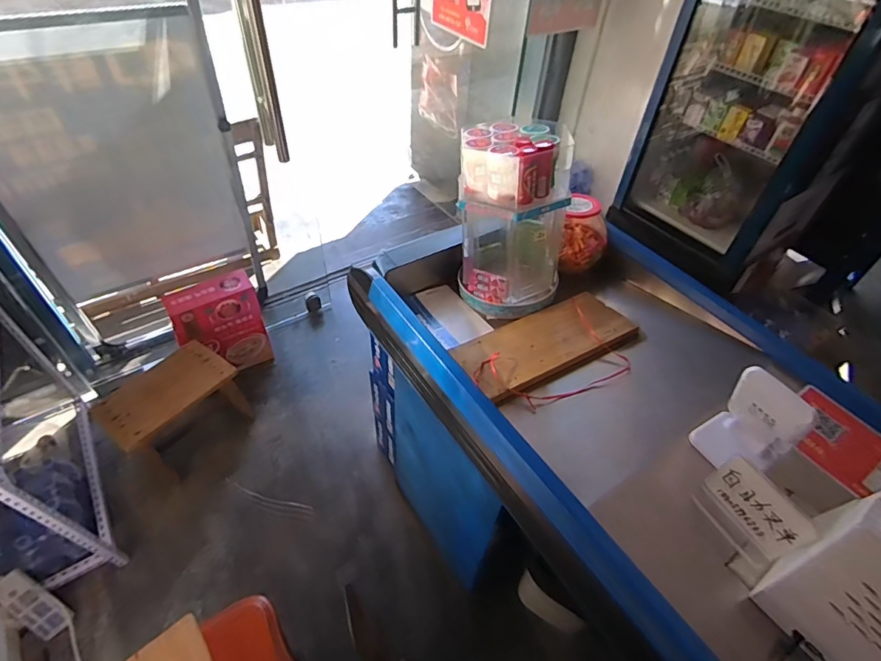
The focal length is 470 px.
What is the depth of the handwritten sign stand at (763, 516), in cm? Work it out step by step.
Edges: (712, 472), (790, 551)
True span ~ 13.9 cm
Span in the image = sqrt((790 - 712)**2 + (551 - 472)**2) = 111 px
Depth = focal length * true span / span in the image = 470 * 13.9 / 111 = 58.9 cm
